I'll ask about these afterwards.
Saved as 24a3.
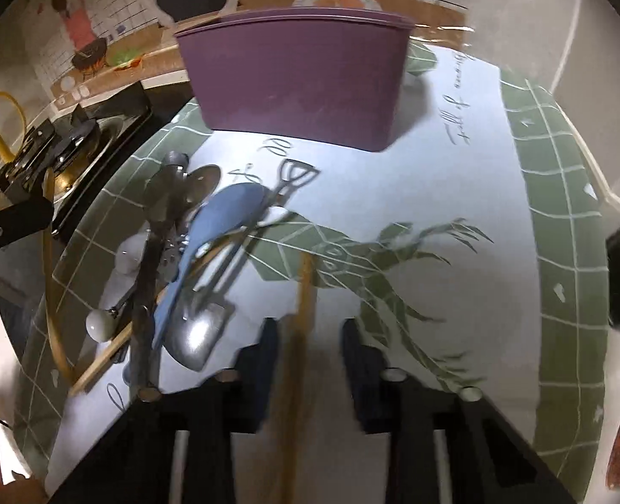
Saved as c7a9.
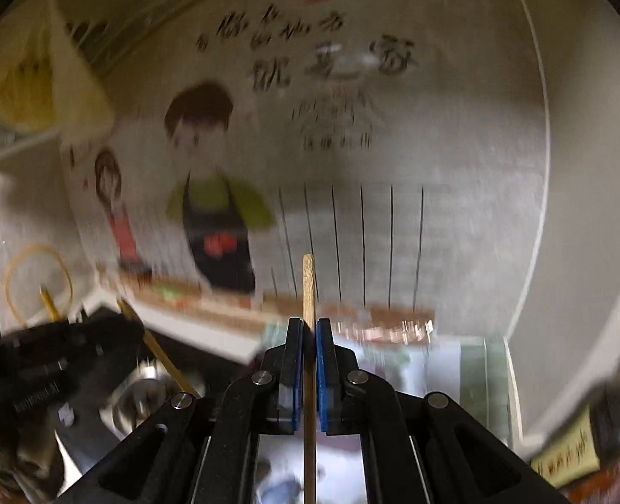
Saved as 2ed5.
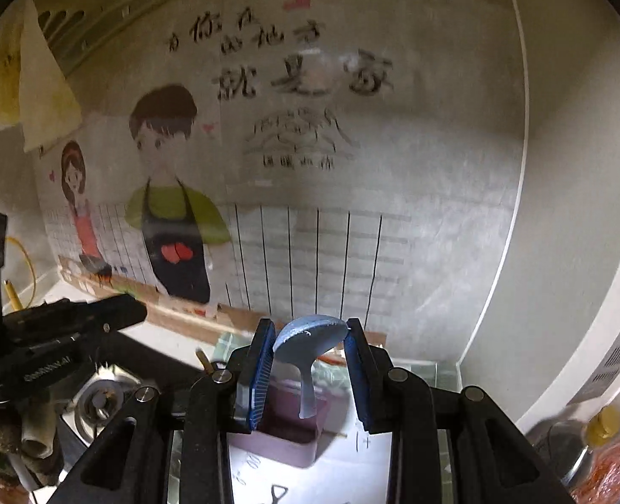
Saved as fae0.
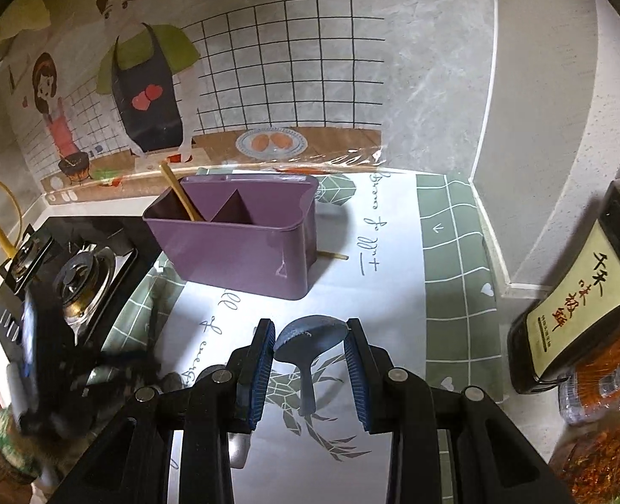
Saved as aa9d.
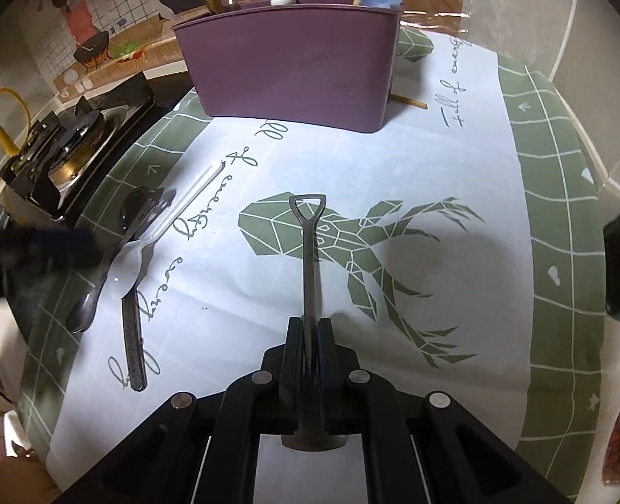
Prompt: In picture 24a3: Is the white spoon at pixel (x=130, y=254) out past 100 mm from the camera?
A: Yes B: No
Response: A: Yes

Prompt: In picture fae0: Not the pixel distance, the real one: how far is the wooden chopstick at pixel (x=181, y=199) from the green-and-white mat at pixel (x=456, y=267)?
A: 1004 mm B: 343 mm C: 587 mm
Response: B: 343 mm

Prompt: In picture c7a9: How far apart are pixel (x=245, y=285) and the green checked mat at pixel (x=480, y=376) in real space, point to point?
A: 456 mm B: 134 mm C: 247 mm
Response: A: 456 mm

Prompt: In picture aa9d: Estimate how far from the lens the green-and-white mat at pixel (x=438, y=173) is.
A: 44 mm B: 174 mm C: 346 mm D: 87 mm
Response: B: 174 mm

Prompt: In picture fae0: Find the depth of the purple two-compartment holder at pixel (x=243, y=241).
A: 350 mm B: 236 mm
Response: B: 236 mm

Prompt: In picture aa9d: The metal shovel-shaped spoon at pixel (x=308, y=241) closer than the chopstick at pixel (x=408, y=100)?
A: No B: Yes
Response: B: Yes

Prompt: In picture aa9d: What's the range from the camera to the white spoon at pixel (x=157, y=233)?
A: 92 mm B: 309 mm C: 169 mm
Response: C: 169 mm

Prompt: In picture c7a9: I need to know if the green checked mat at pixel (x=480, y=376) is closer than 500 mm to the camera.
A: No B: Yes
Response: B: Yes

